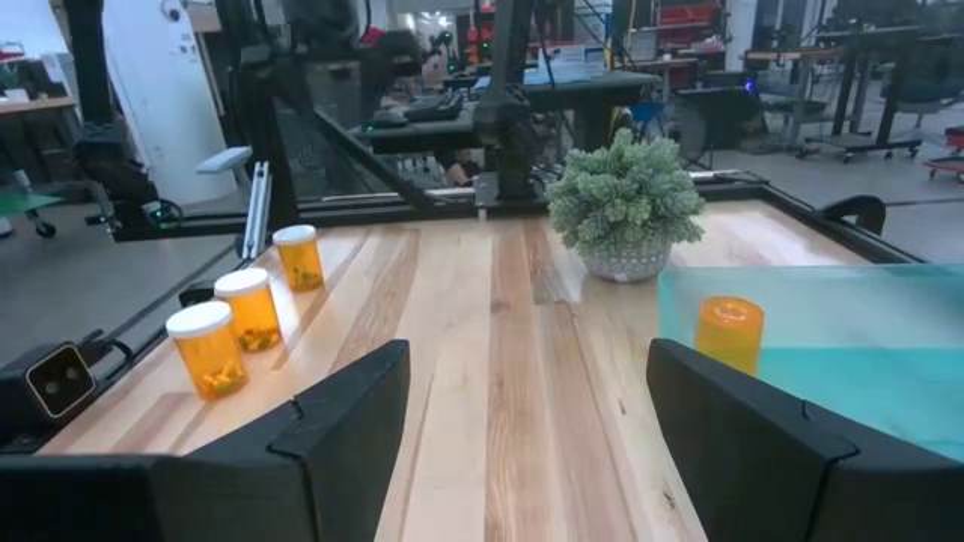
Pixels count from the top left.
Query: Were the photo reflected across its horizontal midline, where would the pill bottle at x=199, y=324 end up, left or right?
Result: left
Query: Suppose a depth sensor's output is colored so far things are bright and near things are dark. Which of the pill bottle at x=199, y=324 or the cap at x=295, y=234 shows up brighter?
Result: the cap
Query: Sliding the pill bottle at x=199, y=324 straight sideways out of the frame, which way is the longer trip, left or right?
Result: right
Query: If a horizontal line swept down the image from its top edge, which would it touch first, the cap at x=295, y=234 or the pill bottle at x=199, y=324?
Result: the cap
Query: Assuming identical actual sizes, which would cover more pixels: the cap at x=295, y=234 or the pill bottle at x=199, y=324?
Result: the pill bottle
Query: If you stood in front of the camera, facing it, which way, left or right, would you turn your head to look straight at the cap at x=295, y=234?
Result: right
